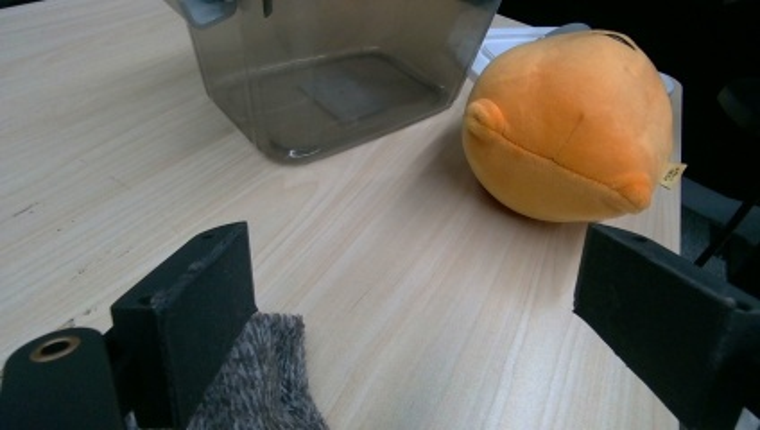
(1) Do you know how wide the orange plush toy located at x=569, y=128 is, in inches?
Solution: 4.8 in
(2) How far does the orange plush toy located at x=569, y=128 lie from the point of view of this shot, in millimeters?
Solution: 204 mm
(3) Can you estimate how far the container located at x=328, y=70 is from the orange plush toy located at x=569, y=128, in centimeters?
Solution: 13.8 cm
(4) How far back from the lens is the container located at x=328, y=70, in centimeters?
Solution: 23.0 cm
